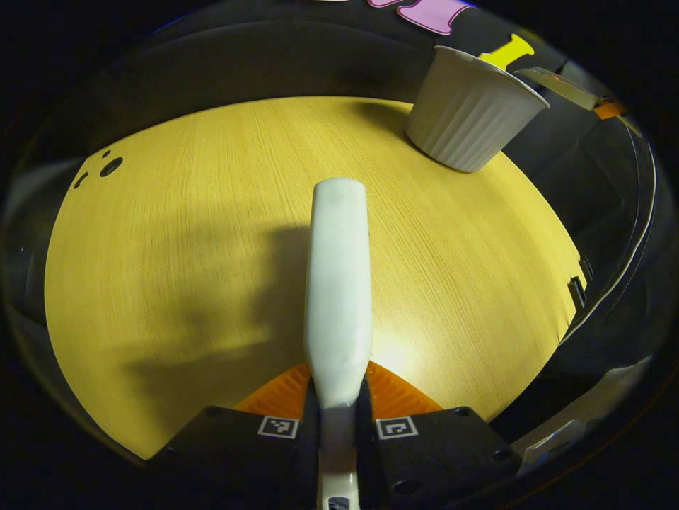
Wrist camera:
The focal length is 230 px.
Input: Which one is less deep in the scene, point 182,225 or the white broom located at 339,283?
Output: the white broom located at 339,283
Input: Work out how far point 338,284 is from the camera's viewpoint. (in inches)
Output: 4.4 in
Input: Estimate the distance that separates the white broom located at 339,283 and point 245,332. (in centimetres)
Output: 12.4 cm
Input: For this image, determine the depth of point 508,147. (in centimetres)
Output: 40.6 cm
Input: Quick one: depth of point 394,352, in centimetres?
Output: 19.2 cm
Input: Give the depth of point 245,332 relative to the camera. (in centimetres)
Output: 17.9 cm
